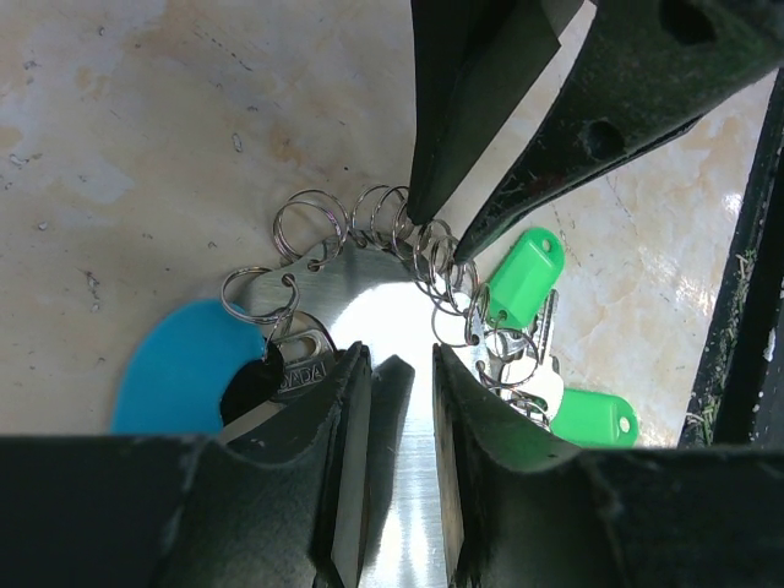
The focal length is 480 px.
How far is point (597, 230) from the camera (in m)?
0.21
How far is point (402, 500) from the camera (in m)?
0.16
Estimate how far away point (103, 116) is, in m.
0.14
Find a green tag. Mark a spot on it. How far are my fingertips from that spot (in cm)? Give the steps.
Where the fingertips would meet: pixel (401, 356), depth ≈ 14.9 cm
Green tag: pixel (523, 281), depth ≈ 18.4 cm
Forward = object depth - fingertip depth = 18.4 - 14.9 = 3.5 cm
Right of the fingertips ≈ 4.7 cm
Down from the fingertips ≈ -2.4 cm
Total distance = sqrt(forward^2 + right^2 + down^2) = sqrt(3.5^2 + 4.7^2 + (-2.4)^2) = 6.3 cm
